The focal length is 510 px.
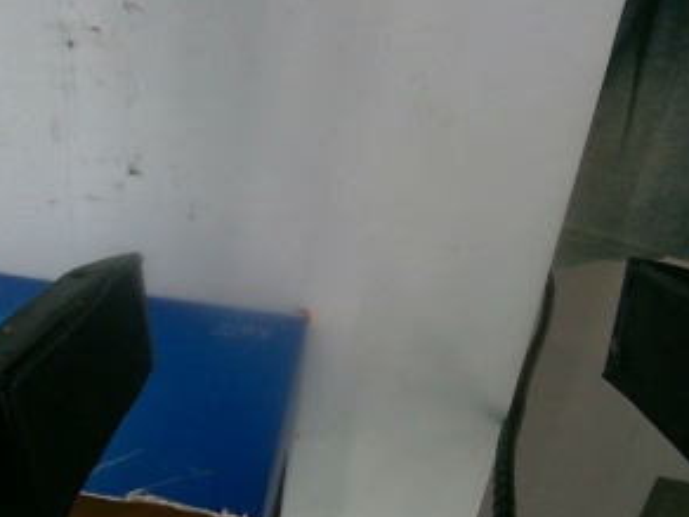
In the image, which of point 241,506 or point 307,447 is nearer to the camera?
point 241,506

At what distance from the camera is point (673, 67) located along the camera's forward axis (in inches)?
15.36

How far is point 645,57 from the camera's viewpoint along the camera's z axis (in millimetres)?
399

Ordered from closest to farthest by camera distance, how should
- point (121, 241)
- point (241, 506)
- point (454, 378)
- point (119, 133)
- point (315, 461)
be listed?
point (241, 506) → point (119, 133) → point (121, 241) → point (454, 378) → point (315, 461)

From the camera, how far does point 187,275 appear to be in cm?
32.4

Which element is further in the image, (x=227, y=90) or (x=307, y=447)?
(x=307, y=447)

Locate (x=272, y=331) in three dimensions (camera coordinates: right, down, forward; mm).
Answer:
(-44, 44, 310)

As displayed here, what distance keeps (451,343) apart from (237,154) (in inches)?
7.08

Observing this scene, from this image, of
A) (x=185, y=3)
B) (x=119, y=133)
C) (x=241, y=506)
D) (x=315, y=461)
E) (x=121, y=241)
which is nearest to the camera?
(x=241, y=506)

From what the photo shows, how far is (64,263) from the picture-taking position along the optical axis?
32.4cm

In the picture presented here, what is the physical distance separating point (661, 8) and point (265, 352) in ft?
1.282

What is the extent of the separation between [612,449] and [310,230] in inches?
44.99

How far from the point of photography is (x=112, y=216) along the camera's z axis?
1.026ft

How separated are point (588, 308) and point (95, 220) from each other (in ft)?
3.240

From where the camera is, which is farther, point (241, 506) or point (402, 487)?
point (402, 487)

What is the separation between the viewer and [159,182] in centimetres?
30.5

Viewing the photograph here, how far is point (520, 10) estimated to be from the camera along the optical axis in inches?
10.69

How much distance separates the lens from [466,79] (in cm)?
28.3

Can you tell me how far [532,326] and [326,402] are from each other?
0.475ft

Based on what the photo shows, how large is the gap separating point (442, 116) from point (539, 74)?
5.6 centimetres

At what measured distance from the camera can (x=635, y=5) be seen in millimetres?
407

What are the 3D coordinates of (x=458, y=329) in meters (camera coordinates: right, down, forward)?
(0.073, 0.046, 0.331)

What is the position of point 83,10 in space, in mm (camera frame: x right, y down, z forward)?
(-143, -136, 275)
